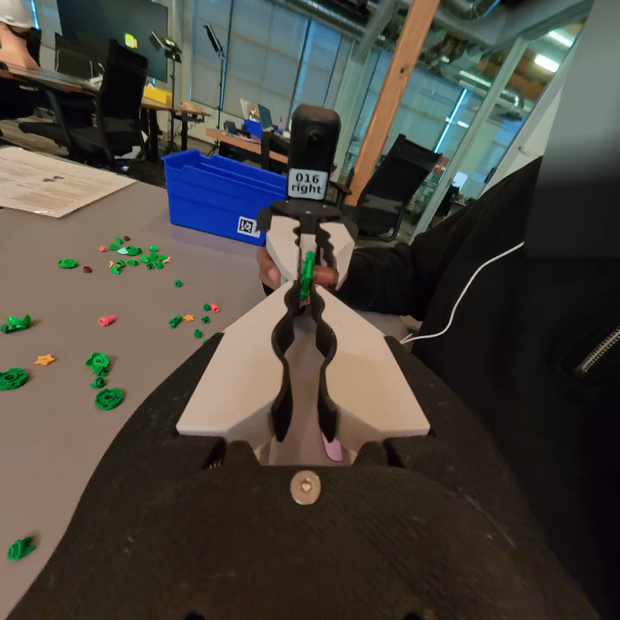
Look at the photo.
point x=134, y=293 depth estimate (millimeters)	286
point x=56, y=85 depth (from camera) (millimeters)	1572
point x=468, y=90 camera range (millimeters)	4723
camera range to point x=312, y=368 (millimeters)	273
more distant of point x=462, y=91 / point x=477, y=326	point x=462, y=91
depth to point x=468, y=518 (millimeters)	46
